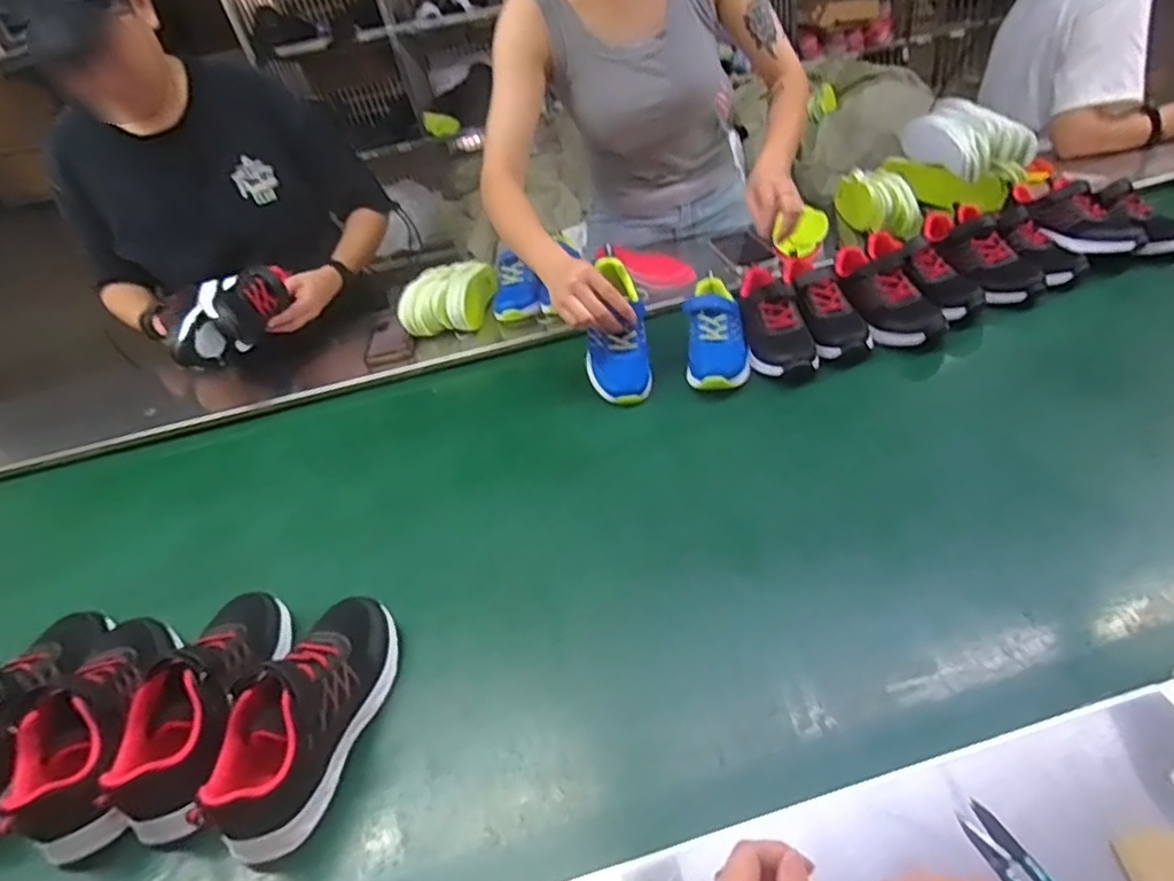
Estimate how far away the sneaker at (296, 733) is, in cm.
54.8
